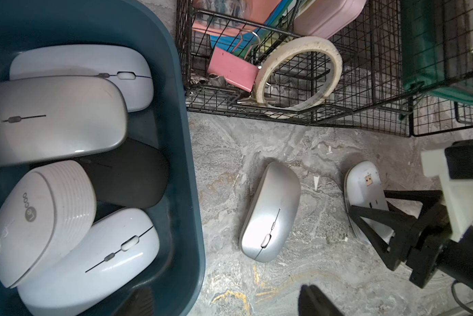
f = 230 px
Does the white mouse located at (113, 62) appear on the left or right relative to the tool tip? left
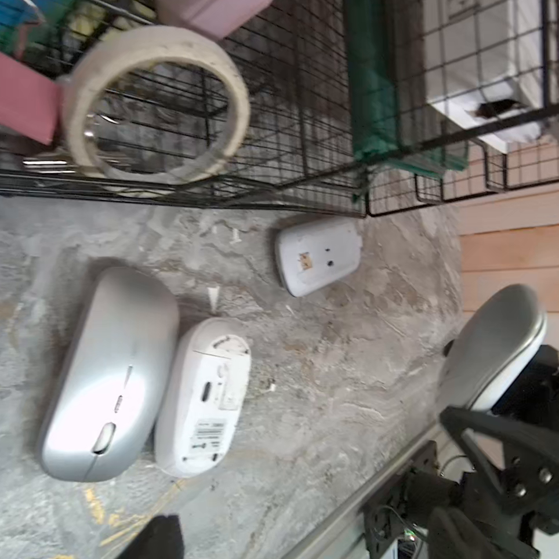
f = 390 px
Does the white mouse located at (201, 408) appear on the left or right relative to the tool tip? left
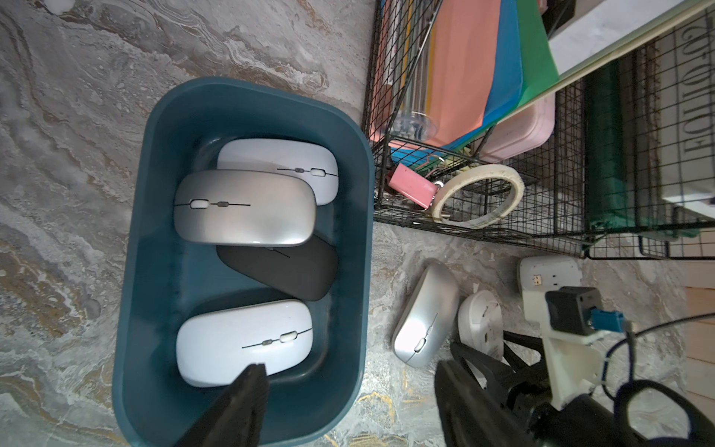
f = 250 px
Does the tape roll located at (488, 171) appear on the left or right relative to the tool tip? right
